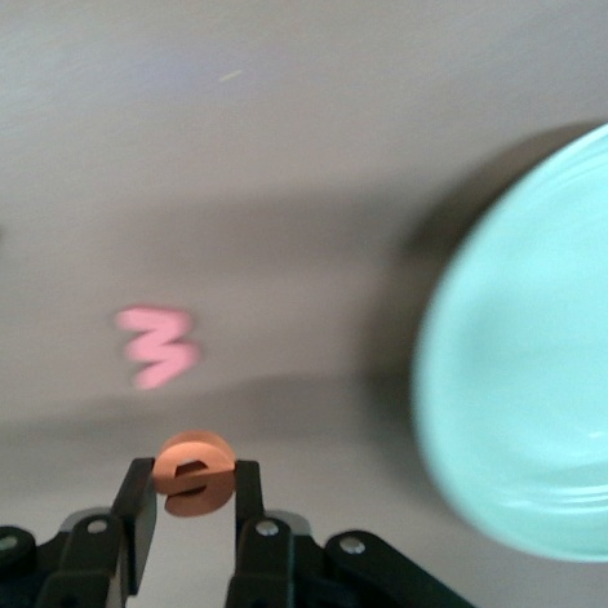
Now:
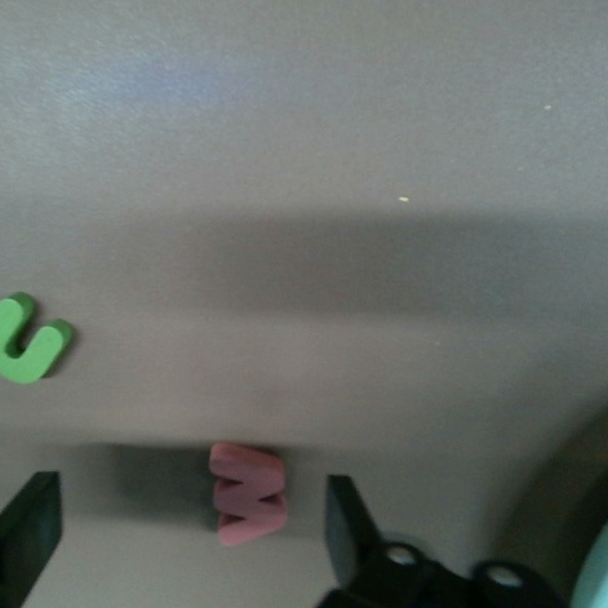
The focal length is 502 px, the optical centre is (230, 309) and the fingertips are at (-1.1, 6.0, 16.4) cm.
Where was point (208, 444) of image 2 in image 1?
[116, 309]
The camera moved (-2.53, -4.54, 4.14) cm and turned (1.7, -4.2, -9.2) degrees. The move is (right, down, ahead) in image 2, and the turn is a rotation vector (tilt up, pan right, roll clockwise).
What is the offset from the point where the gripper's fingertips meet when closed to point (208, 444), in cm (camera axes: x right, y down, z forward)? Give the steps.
Match in image 1: (116, 309)
Lens distortion: small
Without the rotation = (116, 309) rotated by (-1.7, 4.2, 9.2) degrees = (154, 309)
Parallax in y = 309 - 444 = -135 px
Pixels from centre = 309 - 309 = 0 px
Depth = (focal length * move down - pixels from centre * move ahead) / parallax = (502 * (-4.54) - 0 * 4.14) / (-135) = (-2279.08 - 0) / (-135) = -2279.08 / (-135) = 16.9 cm
Right of the camera = (x - centre x) * depth / focal length = (208 - 230) * 16.9 / 502 = -0.7 cm
Down from the camera = (y - centre y) * depth / focal length = (444 - 309) * 16.9 / 502 = 4.5 cm
From the fingertips = (right, down, depth) - fingertips = (-0.7, 4.5, 16.9) - (-1.1, 6.0, 16.4) = (0.4, -1.5, 0.5) cm
Between the fingers? maybe
